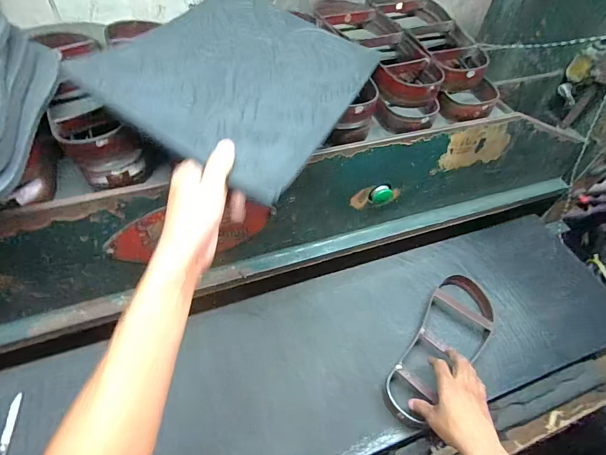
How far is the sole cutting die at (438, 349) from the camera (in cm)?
64.6
